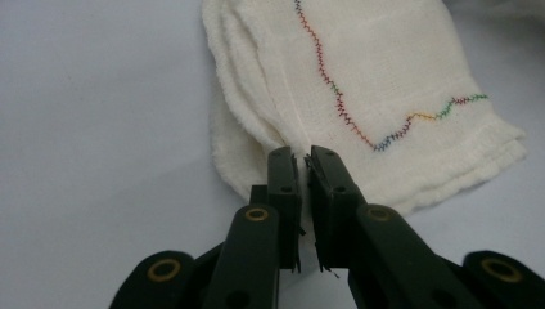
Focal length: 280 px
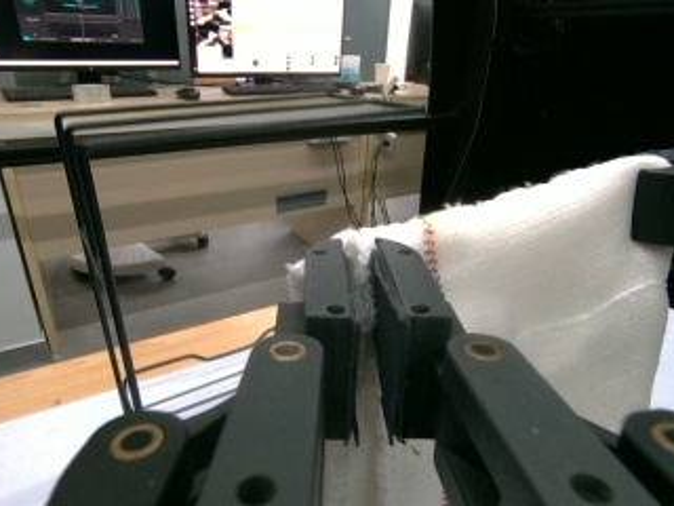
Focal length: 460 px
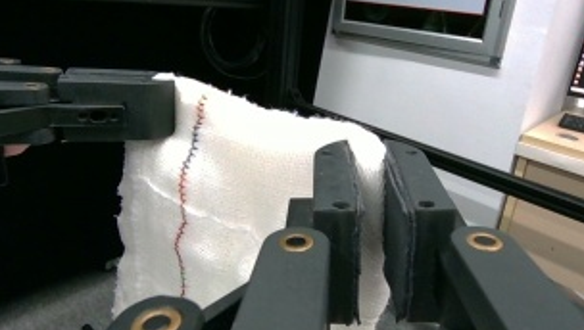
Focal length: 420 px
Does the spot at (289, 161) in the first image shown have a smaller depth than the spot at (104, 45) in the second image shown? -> yes
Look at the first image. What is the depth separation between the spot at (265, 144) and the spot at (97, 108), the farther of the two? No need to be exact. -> approx. 28 millimetres
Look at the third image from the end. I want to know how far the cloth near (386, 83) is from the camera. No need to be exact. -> approx. 125 millimetres
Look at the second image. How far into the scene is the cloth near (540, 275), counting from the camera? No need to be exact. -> approx. 119 millimetres
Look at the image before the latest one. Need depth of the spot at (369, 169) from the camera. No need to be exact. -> approx. 1777 millimetres
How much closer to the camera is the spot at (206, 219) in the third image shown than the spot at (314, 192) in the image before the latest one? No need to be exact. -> 1532 millimetres
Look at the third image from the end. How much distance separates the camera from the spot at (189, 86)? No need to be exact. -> approx. 138 millimetres
